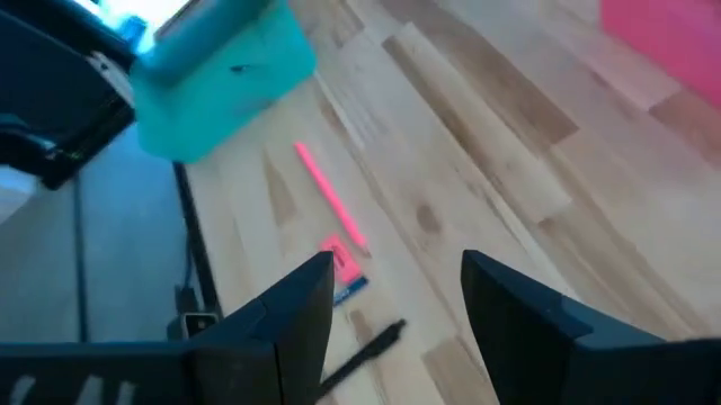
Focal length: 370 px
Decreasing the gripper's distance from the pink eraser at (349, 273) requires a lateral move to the left.
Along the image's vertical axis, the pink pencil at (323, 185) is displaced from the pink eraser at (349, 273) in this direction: up.
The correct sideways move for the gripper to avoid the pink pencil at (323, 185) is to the right.
